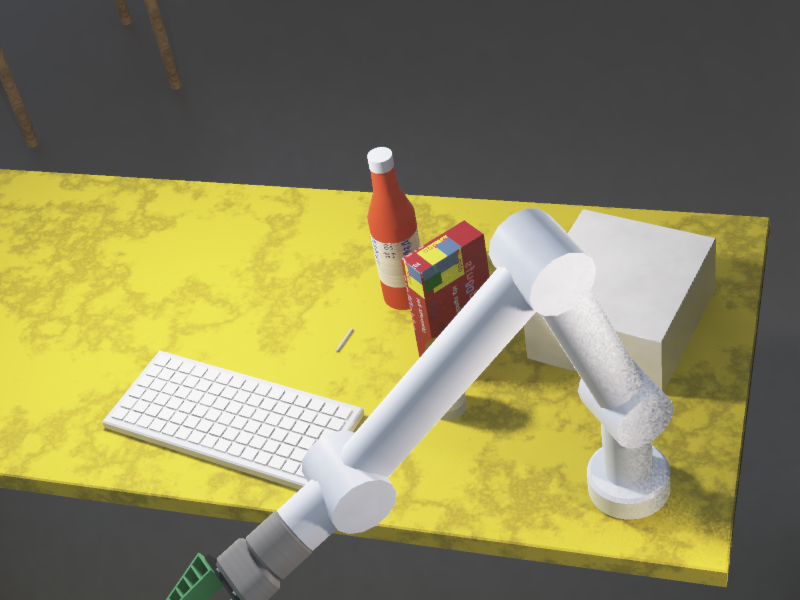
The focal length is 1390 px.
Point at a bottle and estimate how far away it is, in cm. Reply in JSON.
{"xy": [390, 227], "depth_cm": 170.3}
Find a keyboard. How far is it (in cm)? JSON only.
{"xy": [228, 417], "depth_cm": 168.0}
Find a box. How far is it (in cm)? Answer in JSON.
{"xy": [444, 279], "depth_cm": 161.5}
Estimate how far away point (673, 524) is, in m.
1.495
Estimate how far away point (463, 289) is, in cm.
164.5
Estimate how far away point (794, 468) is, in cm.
234.6
